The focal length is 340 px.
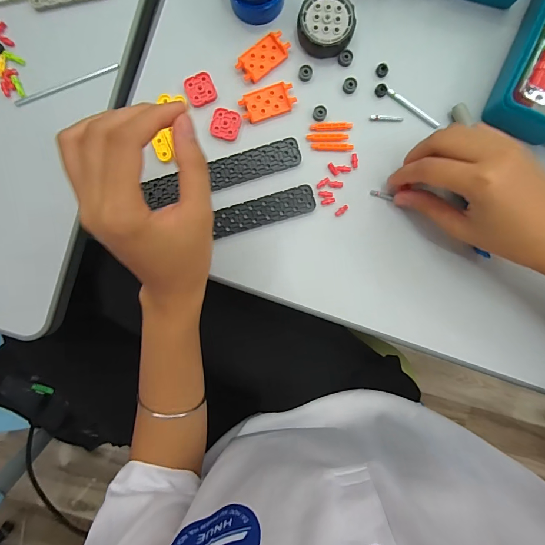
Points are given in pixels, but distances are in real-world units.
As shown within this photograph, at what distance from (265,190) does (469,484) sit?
0.273m

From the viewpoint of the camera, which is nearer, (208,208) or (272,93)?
(208,208)

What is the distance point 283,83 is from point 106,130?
0.173 m

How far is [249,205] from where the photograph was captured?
308 millimetres

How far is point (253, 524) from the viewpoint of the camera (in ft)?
0.774

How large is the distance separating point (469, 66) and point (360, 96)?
105 mm

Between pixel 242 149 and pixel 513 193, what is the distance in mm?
212

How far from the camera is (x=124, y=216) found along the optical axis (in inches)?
7.44

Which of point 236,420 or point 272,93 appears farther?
point 236,420

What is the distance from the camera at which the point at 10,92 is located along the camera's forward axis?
0.306 metres

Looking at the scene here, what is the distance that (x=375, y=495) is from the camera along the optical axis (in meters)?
0.246

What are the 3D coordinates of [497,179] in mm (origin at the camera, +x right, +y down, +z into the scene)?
(147, -61, 223)

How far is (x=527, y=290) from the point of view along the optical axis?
309 millimetres

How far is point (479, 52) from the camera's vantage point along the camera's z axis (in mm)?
306

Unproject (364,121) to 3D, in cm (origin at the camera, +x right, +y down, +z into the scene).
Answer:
(8.3, -13.8, 30.7)

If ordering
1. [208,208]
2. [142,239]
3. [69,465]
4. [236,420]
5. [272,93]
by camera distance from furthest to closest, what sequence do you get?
1. [69,465]
2. [236,420]
3. [272,93]
4. [208,208]
5. [142,239]

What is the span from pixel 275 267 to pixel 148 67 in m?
0.216

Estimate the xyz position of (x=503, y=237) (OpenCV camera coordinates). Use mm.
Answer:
(165, -25, 244)

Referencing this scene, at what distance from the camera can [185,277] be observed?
239mm

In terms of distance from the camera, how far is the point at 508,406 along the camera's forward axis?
0.974 metres

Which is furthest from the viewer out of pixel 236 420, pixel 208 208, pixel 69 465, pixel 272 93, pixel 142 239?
pixel 69 465

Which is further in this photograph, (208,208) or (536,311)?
(536,311)
